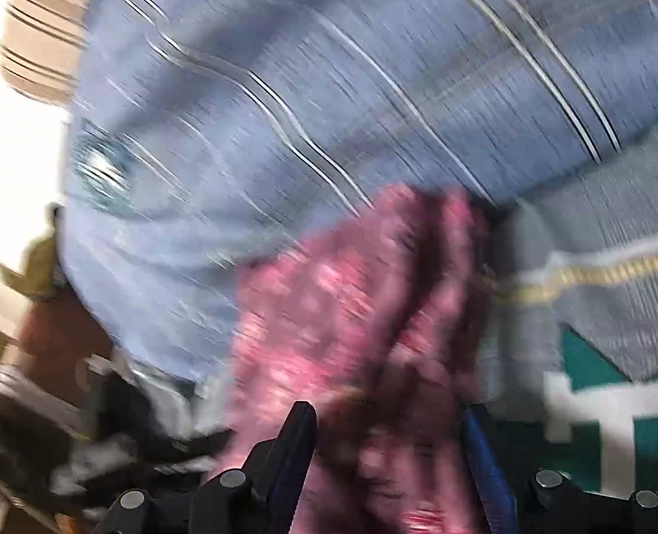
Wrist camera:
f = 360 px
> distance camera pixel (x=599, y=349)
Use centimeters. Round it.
roughly 10 cm
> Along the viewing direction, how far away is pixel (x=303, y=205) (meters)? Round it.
roughly 0.25 m
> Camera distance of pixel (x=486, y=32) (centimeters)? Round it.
roughly 13 cm
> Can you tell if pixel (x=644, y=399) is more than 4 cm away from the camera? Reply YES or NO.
YES
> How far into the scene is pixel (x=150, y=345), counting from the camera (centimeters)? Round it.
roughly 59 cm
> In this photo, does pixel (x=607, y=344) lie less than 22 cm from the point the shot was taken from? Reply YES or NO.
YES
